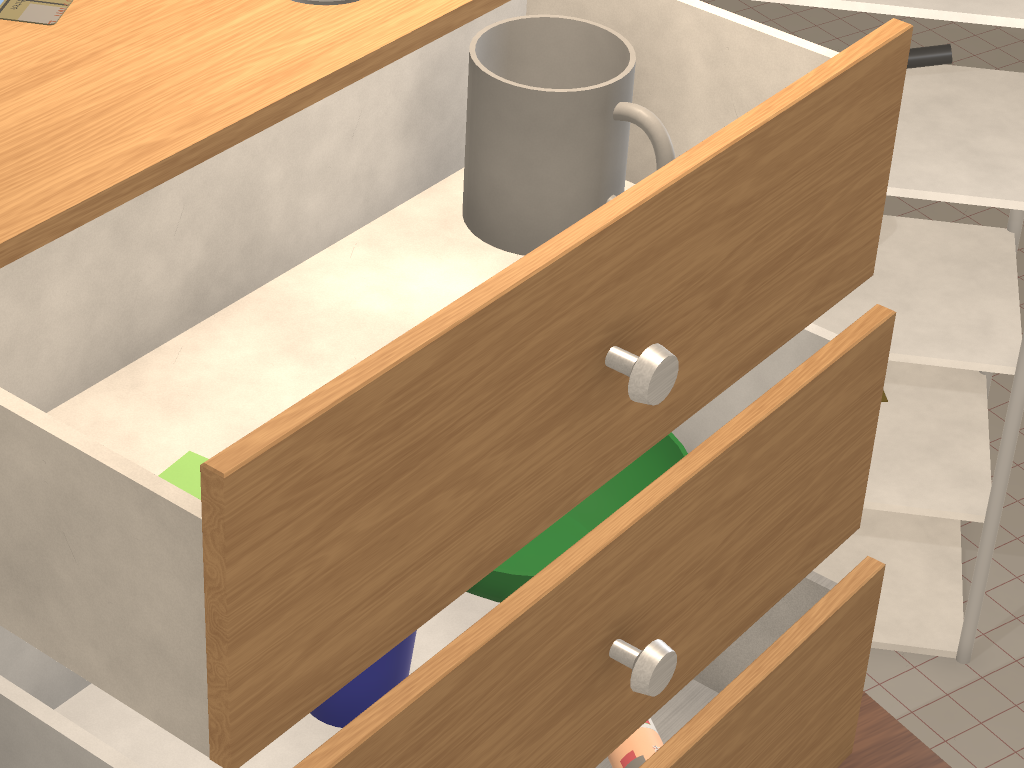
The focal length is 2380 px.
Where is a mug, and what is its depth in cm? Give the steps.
Pixel: (548, 133)
Endpoints: (465, 157), (632, 88)
Apparent size = sqrt((632 - 465)^2 + (157 - 88)^2) = 181 px
True size: about 9.6 cm
Distance from the camera = focal length * true size / apparent size = 2380 * 9.6 / 181 = 126.2 cm
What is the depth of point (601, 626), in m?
1.124
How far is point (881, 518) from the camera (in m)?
3.024
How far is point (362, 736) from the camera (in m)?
0.982
